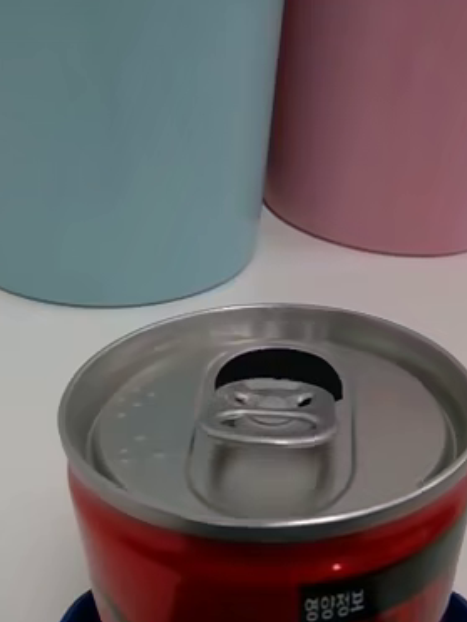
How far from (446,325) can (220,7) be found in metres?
0.16

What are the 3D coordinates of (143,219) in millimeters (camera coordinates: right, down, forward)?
(-37, -37, 283)

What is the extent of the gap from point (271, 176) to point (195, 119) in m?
0.12

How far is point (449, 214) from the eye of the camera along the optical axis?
1.160 ft

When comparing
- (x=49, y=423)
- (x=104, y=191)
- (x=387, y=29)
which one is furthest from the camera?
(x=387, y=29)

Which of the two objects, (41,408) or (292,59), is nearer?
(41,408)

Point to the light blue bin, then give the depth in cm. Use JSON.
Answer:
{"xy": [94, 62], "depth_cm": 24.9}

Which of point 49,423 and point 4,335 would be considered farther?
point 4,335

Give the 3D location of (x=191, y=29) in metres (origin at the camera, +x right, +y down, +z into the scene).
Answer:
(-0.015, -0.102, 0.252)

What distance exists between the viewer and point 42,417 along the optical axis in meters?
0.23

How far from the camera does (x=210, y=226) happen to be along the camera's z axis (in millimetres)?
301

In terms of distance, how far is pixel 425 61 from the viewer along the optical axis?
1.019 ft

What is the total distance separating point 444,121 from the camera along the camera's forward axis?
32.5 cm

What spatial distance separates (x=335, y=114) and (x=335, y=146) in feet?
0.05

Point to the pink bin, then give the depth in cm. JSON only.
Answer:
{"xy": [441, 27], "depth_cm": 30.2}

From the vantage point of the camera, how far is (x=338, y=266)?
345 mm

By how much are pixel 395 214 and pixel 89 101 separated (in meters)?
0.17

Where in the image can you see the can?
[270,564]

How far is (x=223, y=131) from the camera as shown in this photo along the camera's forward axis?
0.923 feet

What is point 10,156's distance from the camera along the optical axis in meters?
0.27
